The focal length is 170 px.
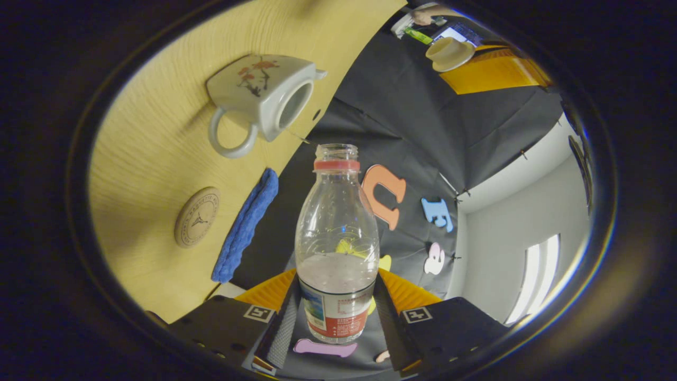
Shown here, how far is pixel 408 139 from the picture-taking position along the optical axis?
32.39 inches

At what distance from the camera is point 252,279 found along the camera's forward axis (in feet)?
1.765

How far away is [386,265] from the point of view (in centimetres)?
68.8

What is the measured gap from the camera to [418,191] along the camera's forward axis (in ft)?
2.620

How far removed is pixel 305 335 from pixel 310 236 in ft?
2.071

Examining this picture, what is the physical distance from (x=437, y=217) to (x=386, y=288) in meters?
0.892

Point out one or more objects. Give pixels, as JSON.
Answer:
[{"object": "white flowered teapot", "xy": [259, 95]}, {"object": "clear water bottle", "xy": [337, 237]}, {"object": "teapot lid", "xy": [448, 53]}]

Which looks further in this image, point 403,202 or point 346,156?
point 403,202

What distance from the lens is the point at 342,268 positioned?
3.99 inches

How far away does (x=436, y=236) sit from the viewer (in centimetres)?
80.7

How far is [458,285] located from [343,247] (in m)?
1.281

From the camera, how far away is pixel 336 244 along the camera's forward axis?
102 millimetres

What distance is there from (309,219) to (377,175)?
2.260ft

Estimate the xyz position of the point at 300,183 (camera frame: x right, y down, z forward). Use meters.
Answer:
(-0.141, -0.105, 0.684)

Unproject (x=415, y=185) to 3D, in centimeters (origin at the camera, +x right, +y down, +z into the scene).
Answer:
(39.6, -12.1, 79.7)

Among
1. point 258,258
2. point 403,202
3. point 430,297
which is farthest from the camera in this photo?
point 403,202

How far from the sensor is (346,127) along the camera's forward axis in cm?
75.1
